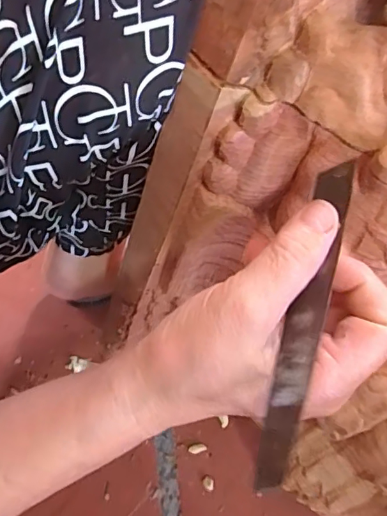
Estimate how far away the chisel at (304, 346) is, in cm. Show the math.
Edge pixels: (340, 164), (267, 488)
Real span ≈ 13.1 cm
Span in pixels = √((340 − 267)² + (488 − 164)²) = 332 px
Focal length ≈ 510 px
Depth = focal length × real span / span in pixels = 510 × 13.1 / 332 = 20.1 cm
